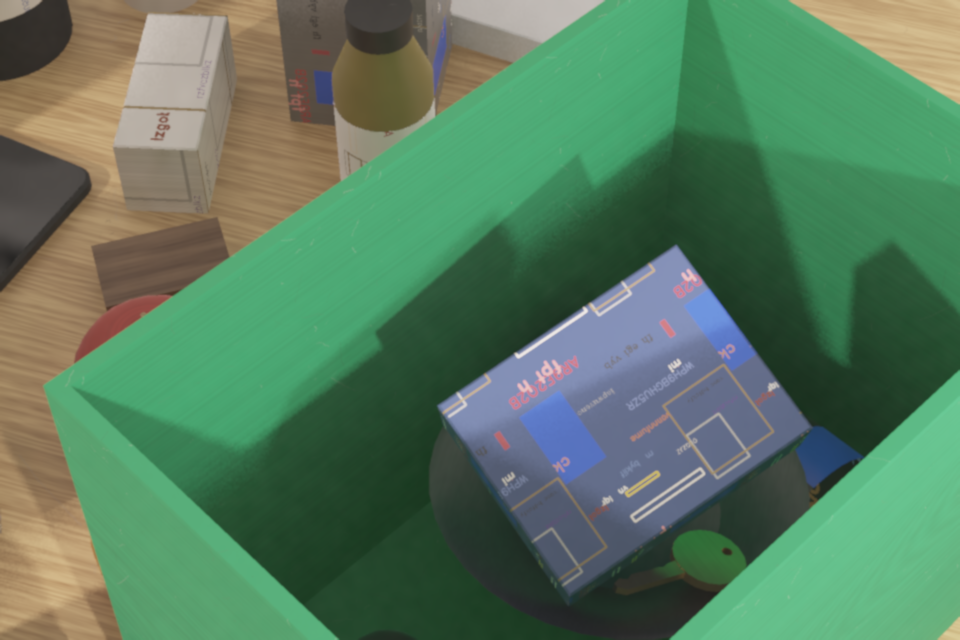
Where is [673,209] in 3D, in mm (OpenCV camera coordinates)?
(84, -48, 797)

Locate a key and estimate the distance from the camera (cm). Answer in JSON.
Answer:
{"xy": [692, 564], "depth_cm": 64.9}

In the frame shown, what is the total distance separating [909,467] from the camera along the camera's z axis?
0.566 m

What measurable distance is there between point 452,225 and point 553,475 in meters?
0.111

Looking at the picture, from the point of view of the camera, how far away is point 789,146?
71.4cm

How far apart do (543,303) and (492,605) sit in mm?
127

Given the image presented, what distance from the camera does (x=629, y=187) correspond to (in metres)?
0.764

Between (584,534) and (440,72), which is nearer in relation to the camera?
(584,534)

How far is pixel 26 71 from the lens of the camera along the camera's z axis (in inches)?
38.19

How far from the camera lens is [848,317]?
0.748 m

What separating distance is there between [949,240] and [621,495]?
16.4cm

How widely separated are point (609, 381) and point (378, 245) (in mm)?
95

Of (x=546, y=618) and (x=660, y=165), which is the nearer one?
(x=546, y=618)

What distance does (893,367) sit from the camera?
2.442 ft

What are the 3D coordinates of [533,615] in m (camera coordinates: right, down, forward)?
(0.018, 0.102, 0.634)

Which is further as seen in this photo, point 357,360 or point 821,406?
point 821,406

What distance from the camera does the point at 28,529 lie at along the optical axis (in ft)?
2.601

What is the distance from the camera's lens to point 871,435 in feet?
2.567
